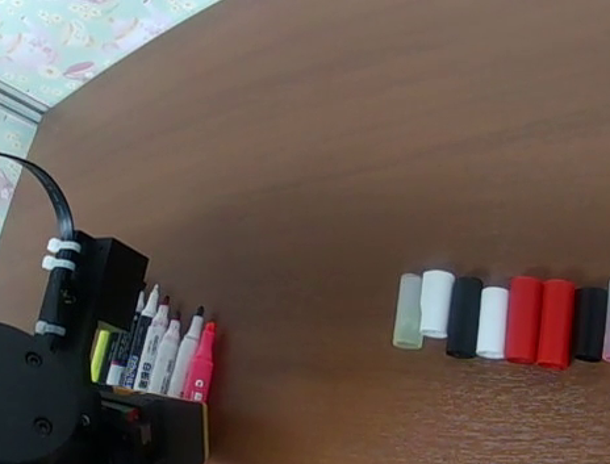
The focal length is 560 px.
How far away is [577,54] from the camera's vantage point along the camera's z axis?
286 mm

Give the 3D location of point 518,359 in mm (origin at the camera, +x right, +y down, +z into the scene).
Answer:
(98, 54, 234)

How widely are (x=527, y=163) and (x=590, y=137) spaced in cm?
4.1

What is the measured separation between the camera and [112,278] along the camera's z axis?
10.13 inches

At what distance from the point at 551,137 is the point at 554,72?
4.7cm

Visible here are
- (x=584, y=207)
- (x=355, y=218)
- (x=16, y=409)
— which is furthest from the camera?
(x=355, y=218)

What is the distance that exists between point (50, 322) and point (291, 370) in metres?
0.14

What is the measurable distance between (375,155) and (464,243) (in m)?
0.09

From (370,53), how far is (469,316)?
0.22 meters

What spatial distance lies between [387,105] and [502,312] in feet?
0.56

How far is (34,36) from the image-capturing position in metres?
0.68

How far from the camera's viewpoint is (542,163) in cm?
27.6

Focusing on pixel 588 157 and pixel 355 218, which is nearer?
pixel 588 157

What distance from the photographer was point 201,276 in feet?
1.32

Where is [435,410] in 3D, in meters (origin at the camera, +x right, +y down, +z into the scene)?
(0.065, 0.085, 0.257)

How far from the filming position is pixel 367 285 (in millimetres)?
312

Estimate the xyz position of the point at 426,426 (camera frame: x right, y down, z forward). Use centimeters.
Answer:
(6.1, 9.3, 25.6)

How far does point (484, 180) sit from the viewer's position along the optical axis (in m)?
0.29

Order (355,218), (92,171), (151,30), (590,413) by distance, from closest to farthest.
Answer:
1. (590,413)
2. (355,218)
3. (92,171)
4. (151,30)

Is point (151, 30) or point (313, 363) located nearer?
point (313, 363)

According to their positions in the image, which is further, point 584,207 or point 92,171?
point 92,171

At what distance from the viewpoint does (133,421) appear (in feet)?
0.79

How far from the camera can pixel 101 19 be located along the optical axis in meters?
0.66
